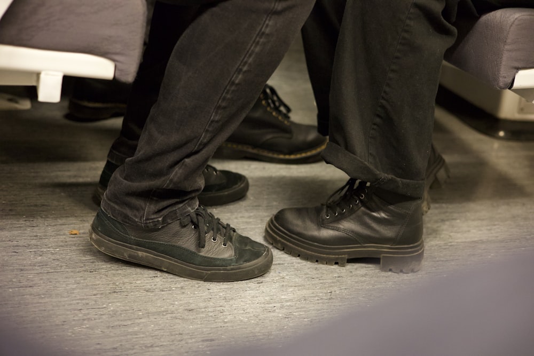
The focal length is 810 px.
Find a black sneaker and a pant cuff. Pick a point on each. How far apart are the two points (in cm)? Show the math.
Black sneaker: pixel (185, 247), depth ~ 128.5 cm
Pant cuff: pixel (370, 172), depth ~ 129.9 cm
Difference across the image ~ 31.8 cm
Depth difference = 129.9 - 128.5 = 1.4 cm
Total distance = sqrt(difference across the image**2 + depth difference**2) = sqrt(31.8**2 + 1.4**2) = 31.8 cm
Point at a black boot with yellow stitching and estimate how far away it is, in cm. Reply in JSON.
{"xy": [273, 135], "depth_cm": 173.5}
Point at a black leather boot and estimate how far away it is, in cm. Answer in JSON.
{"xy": [354, 229], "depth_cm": 136.5}
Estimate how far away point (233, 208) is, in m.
1.52
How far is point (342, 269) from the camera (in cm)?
136.2
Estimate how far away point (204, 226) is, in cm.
129.2
